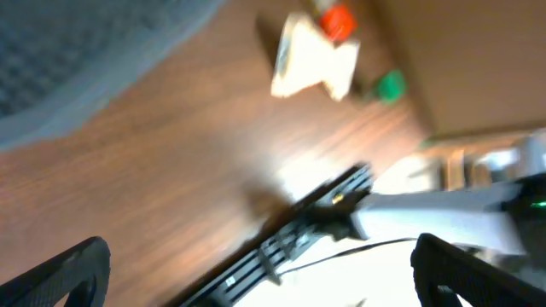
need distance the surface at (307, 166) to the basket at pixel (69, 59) 44.8 cm
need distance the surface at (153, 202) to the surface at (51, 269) 40.4 cm
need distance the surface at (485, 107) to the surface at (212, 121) 70.3 cm
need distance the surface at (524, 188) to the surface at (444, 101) 59.8 cm
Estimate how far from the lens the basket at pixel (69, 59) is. 38.3 cm
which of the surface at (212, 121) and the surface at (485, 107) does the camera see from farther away The surface at (485, 107)
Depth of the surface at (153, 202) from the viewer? 44.1 cm
